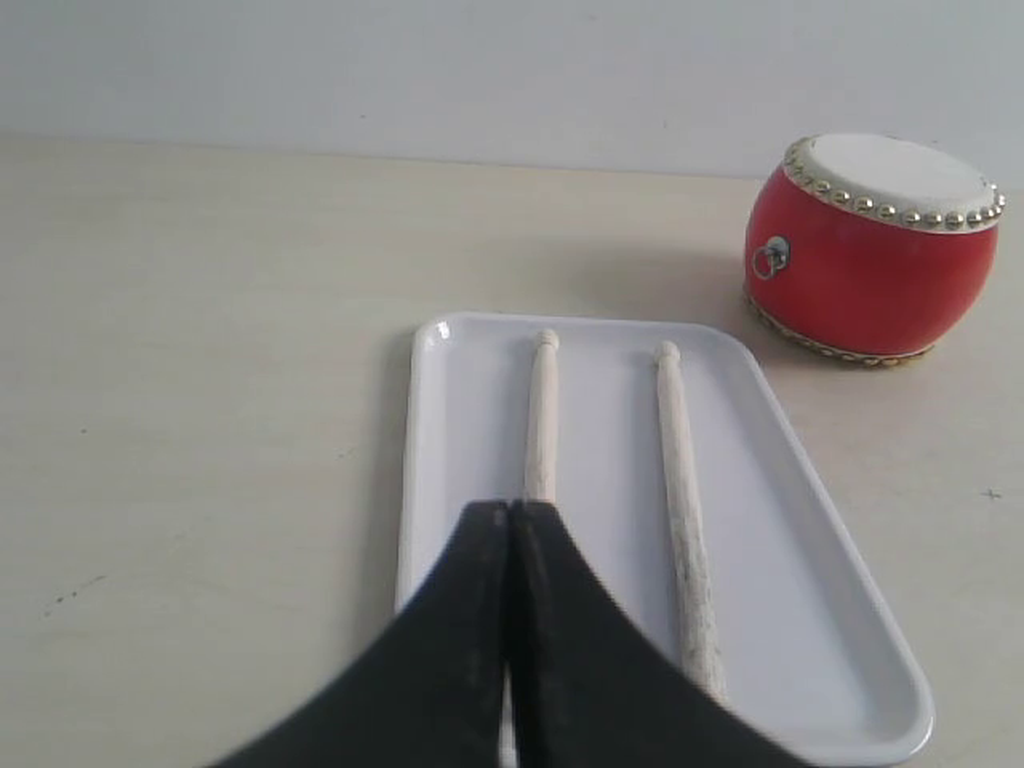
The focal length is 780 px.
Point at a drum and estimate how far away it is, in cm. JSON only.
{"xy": [872, 256], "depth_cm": 42.9}
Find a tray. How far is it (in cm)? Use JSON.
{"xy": [608, 479], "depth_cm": 37.7}
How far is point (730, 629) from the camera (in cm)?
31.6
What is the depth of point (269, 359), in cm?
42.6
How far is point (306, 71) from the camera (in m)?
0.609
